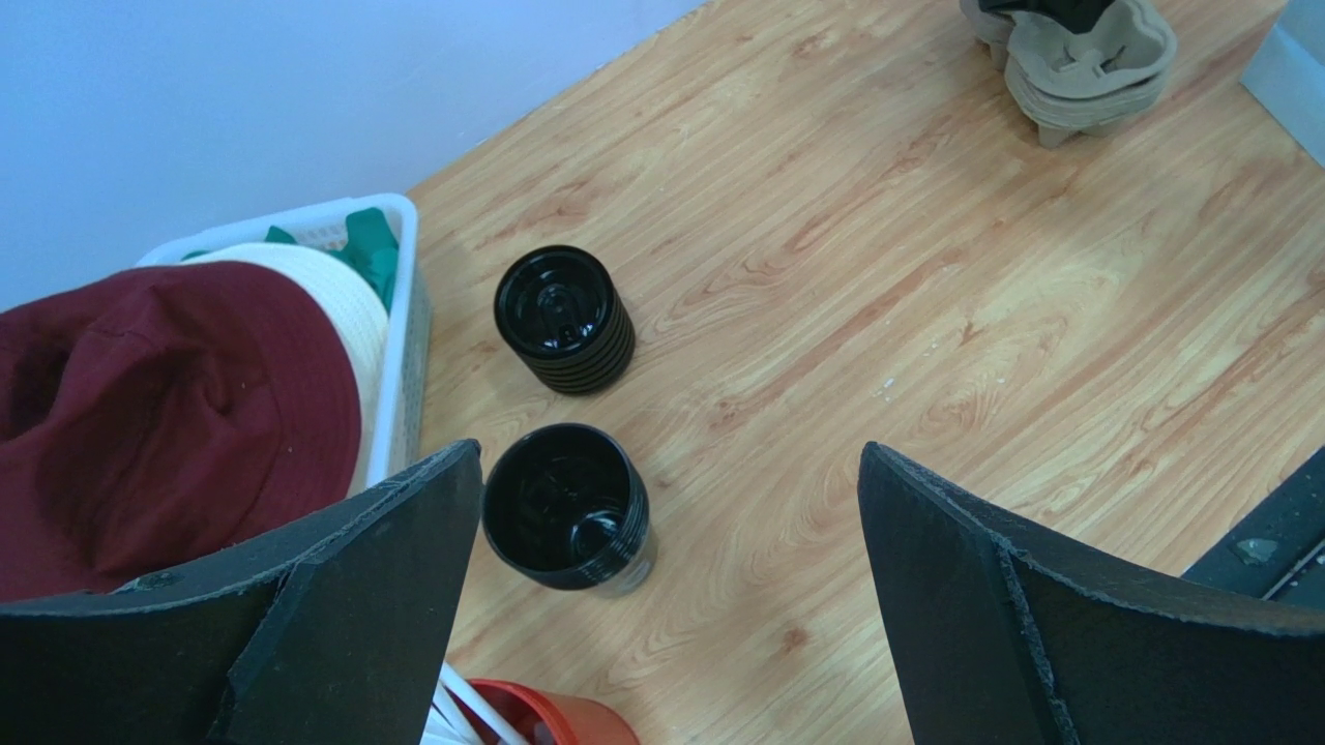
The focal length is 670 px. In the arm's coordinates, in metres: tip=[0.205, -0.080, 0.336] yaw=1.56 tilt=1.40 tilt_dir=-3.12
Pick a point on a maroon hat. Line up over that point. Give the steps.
Maroon hat: pixel (181, 394)
Spot straight below the gripper: (774, 662)
Gap right in the image ~ -0.312 m
Gap up in the image ~ 0.122 m
Image right, in the arm's axes = (cos(yaw), sin(yaw)) = (cos(1.56), sin(1.56)) = (0.011, 1.000)
Image up, in the arm's axes = (-sin(yaw), cos(yaw)) = (-1.000, 0.011)
Move = gap right * image right + gap up * image up = -0.312 * (0.011, 1.000) + 0.122 * (-1.000, 0.011) = (-0.125, -0.311) m
Goal = tip + move = (0.205, -0.080) + (-0.125, -0.311) = (0.080, -0.391) m
Distance to move = sqrt((-0.125)**2 + (-0.311)**2) = 0.335 m
Lined up to begin with (within 0.02 m)? 0.335 >= 0.02, so no
